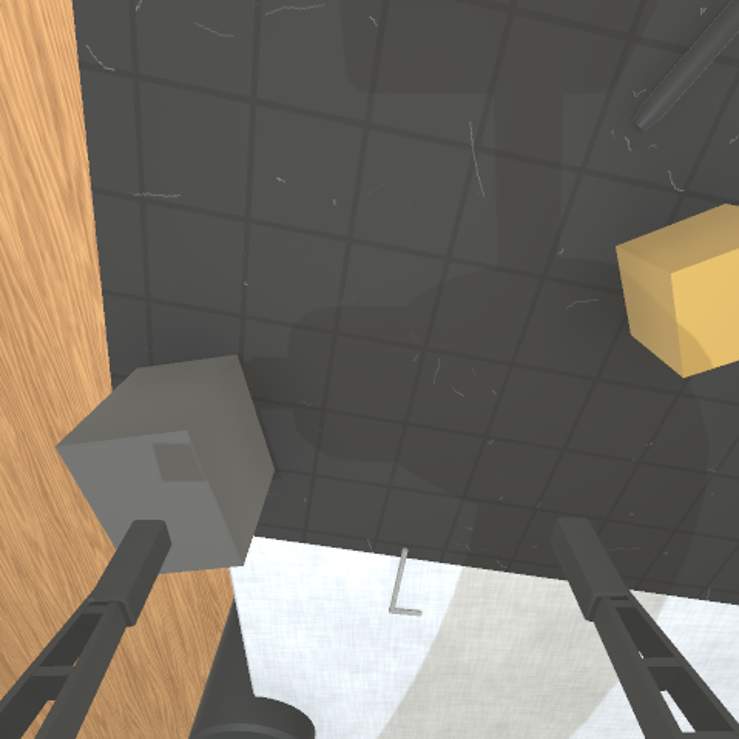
1. Taking depth into account, what's the distance between the box at <176, 460> and the hex key at <397, 588>?
a. 9.4 centimetres b. 16.3 centimetres
b.
2. The hex key at <397, 588> is how far from the camera?
a. 26.0 centimetres b. 38.0 centimetres
a.
3. Report the depth value at the box at <176, 460>.
a. 26.4 centimetres b. 15.3 centimetres
b.
4. Looking at this photo, what's the depth of the cube at <718, 287>?
a. 14.3 centimetres b. 27.1 centimetres
a.
